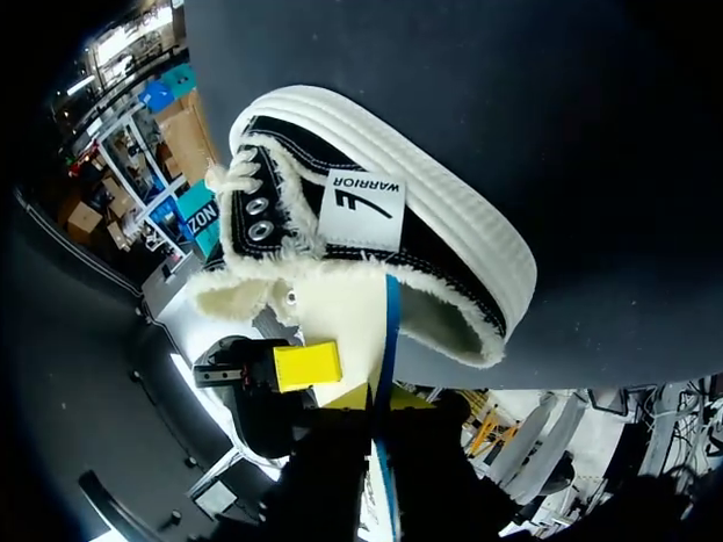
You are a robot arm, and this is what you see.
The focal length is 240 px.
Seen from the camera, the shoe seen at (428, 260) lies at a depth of 3.8 inches.
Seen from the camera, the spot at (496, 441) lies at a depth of 83.0 inches.
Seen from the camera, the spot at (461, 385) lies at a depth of 11.4 inches.
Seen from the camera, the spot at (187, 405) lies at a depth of 90.3 inches.
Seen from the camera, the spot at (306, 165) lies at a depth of 4.5 inches.
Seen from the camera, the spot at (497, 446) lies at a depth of 81.6 inches.
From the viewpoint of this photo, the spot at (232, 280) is 3.5 inches away.
